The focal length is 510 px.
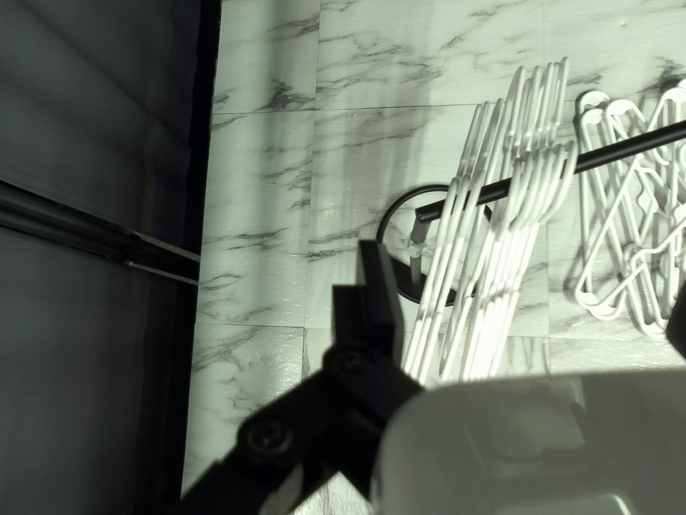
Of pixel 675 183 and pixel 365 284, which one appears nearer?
pixel 365 284

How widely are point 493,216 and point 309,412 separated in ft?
0.949

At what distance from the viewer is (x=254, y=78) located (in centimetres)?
77.8

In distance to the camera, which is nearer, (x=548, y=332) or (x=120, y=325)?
(x=548, y=332)

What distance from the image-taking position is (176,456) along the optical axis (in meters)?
0.796

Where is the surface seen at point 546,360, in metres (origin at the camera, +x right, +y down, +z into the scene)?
(0.246, 0.125, 0.645)

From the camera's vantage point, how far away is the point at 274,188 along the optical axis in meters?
0.741

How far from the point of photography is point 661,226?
25.61 inches

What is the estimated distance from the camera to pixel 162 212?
33.11 inches

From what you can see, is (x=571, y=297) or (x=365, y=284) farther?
(x=571, y=297)

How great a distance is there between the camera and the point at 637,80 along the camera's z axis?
27.24 inches

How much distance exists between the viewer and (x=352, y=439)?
4.30 inches

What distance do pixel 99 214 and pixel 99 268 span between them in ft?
0.244

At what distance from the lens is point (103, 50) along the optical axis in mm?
700

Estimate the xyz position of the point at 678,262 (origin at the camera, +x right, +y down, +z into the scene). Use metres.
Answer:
(0.395, 0.006, 0.639)

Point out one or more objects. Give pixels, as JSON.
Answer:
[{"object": "hanging hangers", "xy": [491, 277]}]

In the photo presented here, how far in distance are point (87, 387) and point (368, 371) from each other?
668mm

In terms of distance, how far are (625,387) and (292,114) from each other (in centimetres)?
72.1
